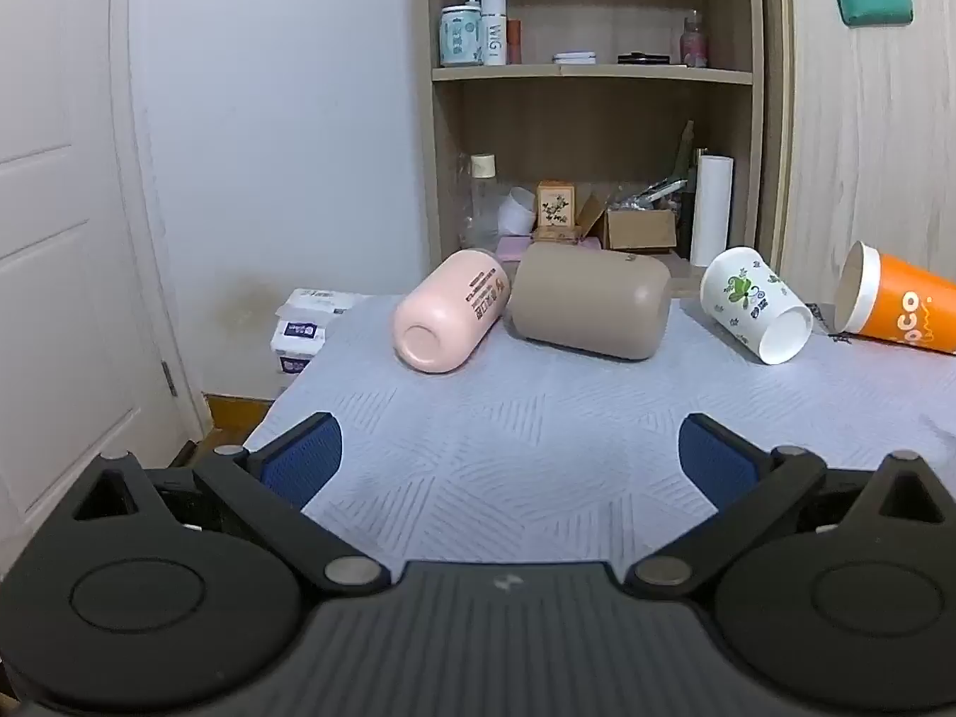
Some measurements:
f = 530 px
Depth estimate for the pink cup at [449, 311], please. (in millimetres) Its depth is about 350 mm.
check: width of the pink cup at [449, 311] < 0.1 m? yes
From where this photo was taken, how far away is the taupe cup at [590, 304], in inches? About 14.3 in.
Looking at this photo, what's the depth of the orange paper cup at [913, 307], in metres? Around 0.340 m.
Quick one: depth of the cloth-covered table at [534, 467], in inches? Estimated at 10.8 in.
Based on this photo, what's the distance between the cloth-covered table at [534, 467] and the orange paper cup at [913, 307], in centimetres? Just about 33.8 cm.
